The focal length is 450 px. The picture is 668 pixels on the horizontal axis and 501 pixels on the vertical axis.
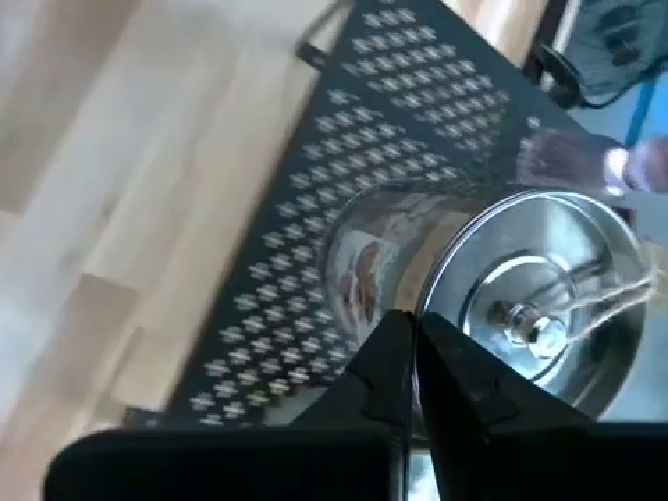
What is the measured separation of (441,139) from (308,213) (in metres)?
0.095

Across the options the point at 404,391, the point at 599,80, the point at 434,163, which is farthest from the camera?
the point at 599,80

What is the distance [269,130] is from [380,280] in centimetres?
25.9

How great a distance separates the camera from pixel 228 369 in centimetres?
21.3

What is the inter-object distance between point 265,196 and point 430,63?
0.416ft

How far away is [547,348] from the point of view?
0.110 m

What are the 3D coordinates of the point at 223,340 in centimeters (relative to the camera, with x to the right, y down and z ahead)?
(-5.1, 4.2, 21.2)

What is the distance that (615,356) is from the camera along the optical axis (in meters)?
0.122

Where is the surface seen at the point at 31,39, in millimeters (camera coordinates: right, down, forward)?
(-189, -133, 297)

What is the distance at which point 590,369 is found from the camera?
12.4cm

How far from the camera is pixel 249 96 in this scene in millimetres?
352

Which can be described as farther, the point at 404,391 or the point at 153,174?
the point at 153,174

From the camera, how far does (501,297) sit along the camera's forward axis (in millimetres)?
114

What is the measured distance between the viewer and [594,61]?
1368mm

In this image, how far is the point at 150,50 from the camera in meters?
0.324

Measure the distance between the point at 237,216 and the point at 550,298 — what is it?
0.892 feet

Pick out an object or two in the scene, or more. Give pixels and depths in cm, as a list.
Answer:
- silvery tin holder (535,305): 11.4 cm

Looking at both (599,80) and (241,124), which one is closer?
(241,124)
